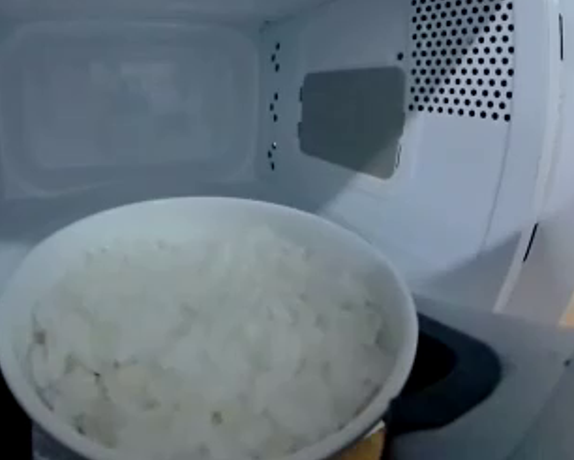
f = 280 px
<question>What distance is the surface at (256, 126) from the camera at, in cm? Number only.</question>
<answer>31.4</answer>
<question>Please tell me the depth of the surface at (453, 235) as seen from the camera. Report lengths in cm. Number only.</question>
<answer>16.2</answer>
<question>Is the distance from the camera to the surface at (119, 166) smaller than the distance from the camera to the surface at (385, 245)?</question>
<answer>no</answer>
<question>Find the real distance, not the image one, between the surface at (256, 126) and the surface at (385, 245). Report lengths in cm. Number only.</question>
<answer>19.9</answer>
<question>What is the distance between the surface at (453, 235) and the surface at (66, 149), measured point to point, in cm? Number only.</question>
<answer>31.1</answer>
